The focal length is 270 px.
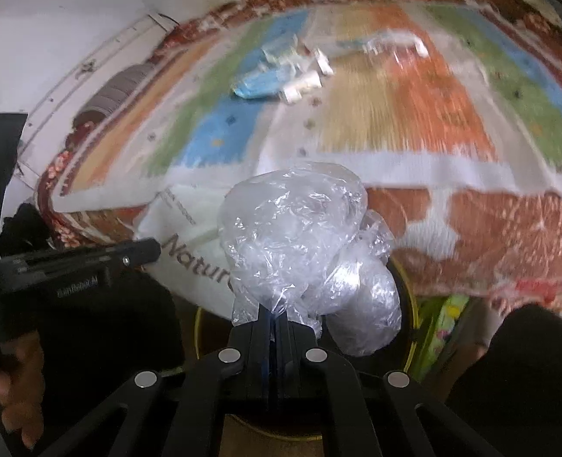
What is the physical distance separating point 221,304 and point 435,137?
284 millimetres

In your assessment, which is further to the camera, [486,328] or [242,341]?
[486,328]

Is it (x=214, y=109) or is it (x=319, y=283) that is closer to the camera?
(x=319, y=283)

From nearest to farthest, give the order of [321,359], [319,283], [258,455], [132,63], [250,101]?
1. [321,359]
2. [319,283]
3. [258,455]
4. [250,101]
5. [132,63]

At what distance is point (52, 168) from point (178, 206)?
83.1cm

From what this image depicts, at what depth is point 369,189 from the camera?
0.856 feet

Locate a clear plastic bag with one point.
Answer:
[297, 242]

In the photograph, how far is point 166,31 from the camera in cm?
116.2

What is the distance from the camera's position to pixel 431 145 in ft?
0.825

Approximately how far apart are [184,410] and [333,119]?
338 mm

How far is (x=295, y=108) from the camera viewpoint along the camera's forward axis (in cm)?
35.8

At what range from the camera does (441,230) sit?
0.804ft

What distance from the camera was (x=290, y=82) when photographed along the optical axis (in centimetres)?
36.3

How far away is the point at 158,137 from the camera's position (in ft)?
1.528

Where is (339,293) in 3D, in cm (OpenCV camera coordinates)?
(2.9, 3.1, 12.5)

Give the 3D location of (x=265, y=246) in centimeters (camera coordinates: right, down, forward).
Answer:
(-0.7, 0.8, 11.8)

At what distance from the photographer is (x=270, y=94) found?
0.399 meters
